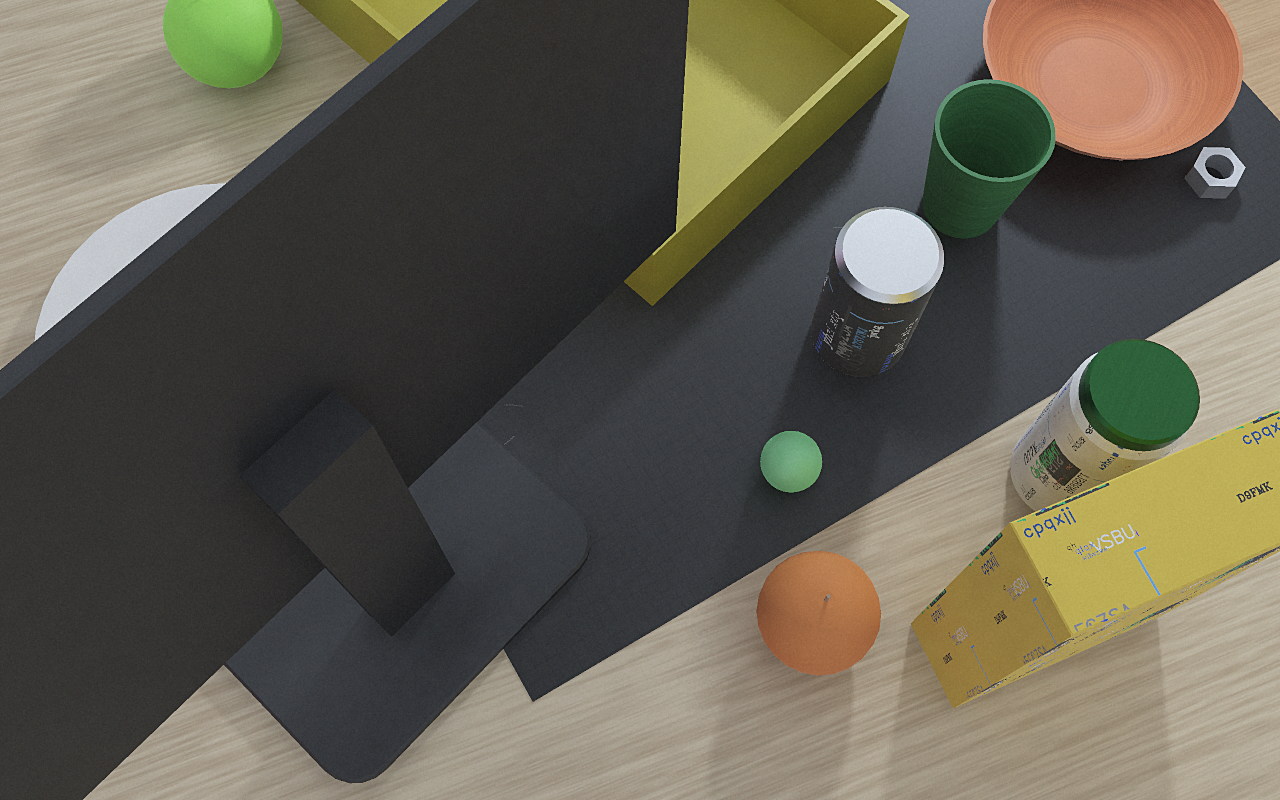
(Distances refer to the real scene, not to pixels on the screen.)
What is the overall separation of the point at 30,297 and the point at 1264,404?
85.3 cm

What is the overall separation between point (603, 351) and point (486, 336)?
22.2 centimetres

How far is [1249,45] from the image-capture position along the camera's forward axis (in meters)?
1.83

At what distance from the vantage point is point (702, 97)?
0.95m

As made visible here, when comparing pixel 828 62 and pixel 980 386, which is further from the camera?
pixel 828 62

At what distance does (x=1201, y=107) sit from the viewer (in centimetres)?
92.0

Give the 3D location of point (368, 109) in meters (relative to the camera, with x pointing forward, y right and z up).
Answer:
(0.442, -0.094, 0.101)

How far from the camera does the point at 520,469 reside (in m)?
0.83

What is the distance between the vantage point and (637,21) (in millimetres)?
554

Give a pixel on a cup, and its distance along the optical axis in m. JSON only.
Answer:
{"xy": [986, 146], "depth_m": 0.893}

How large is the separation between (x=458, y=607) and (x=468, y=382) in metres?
0.18

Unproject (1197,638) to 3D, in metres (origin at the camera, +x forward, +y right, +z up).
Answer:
(0.803, 0.352, -0.151)

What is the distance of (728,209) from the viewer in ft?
2.86

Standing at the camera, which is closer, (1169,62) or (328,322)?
(328,322)

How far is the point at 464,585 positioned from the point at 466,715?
0.262 ft

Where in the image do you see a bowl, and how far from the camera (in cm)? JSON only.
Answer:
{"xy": [1120, 69], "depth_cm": 95.5}

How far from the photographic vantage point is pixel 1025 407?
86.0cm

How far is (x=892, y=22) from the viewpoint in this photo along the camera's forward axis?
34.82 inches

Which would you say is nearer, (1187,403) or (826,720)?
(1187,403)
